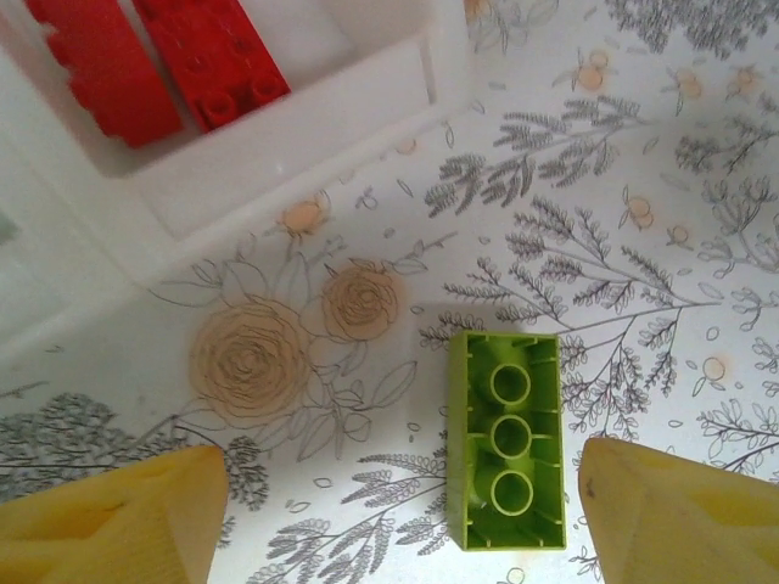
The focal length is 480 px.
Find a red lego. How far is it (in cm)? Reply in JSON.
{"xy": [225, 73], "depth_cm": 15.3}
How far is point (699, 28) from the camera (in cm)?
21.7
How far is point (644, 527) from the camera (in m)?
0.067
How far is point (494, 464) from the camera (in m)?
0.148
